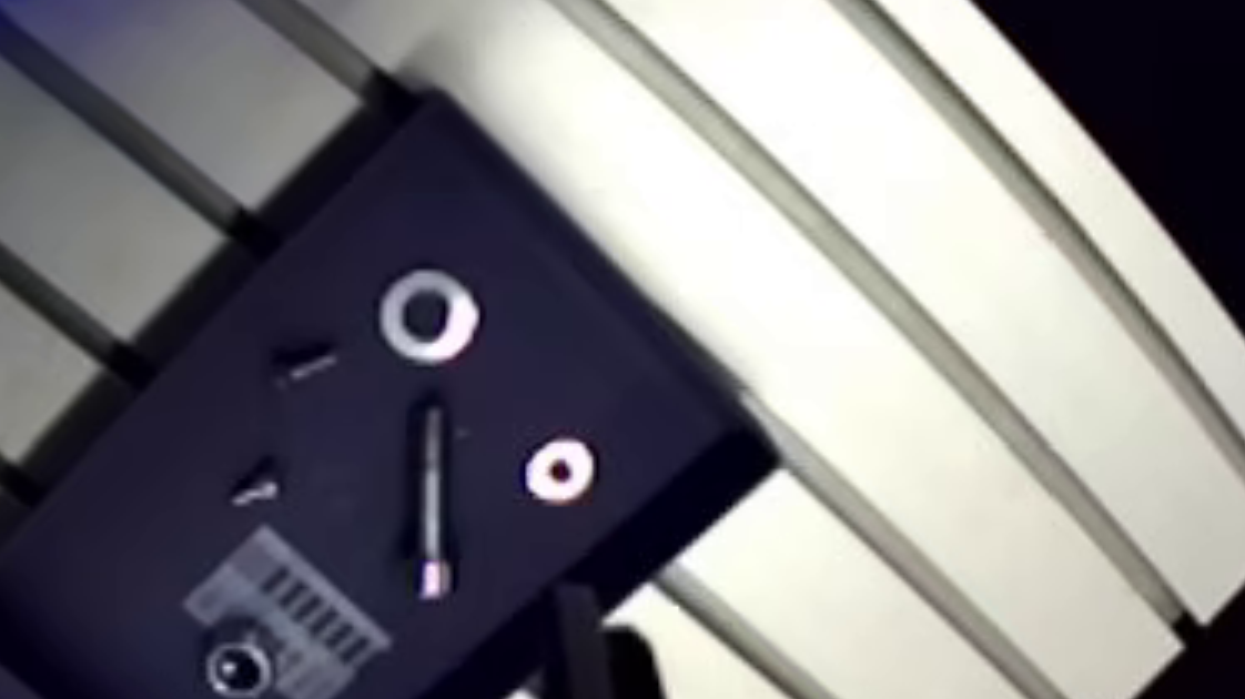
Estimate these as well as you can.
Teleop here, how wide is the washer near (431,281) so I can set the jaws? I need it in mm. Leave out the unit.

25

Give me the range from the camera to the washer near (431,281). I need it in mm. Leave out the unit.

321

